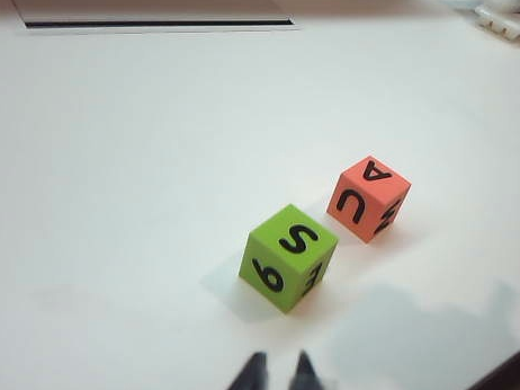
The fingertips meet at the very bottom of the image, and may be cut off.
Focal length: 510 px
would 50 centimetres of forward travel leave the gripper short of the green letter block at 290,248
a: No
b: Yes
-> a
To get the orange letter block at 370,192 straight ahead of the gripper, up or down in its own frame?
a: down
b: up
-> a
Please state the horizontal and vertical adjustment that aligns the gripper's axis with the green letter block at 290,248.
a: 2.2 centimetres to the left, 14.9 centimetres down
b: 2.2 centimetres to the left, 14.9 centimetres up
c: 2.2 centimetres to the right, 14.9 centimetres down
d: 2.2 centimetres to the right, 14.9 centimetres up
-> a
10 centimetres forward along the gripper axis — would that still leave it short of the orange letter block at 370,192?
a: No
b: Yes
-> b
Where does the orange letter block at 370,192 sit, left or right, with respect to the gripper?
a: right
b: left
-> a
